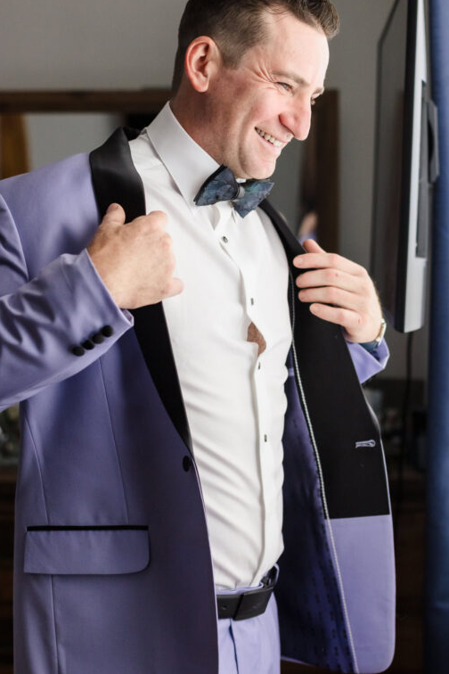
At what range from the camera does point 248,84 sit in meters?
1.12

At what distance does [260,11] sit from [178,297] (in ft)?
1.42

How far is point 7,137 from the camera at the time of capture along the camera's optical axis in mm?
2558

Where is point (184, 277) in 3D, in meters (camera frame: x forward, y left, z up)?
(1.13, 0.06, 0.09)

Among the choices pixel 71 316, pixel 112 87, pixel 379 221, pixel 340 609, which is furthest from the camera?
pixel 112 87

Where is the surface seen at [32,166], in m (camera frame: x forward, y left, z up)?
(2.58, 0.65, 0.58)

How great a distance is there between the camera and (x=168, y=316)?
43.7 inches

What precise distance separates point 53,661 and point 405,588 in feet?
4.62

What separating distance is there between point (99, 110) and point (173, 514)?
183 cm

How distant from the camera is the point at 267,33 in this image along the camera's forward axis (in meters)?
1.11

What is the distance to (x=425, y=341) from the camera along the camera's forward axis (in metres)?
2.67

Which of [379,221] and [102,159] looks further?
[379,221]

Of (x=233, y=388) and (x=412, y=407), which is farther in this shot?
(x=412, y=407)

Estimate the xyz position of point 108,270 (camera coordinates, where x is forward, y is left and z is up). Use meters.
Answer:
(0.89, 0.14, 0.08)

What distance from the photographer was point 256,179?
1205 millimetres

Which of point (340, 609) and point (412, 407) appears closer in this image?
point (340, 609)

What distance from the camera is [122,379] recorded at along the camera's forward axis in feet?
3.50

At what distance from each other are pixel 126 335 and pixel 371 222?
178 centimetres

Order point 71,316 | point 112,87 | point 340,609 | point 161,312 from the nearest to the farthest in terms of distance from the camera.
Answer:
point 71,316 < point 161,312 < point 340,609 < point 112,87

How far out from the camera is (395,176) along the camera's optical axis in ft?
5.55

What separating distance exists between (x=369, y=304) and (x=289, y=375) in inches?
7.4

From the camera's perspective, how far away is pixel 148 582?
107 cm

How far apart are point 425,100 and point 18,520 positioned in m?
1.19
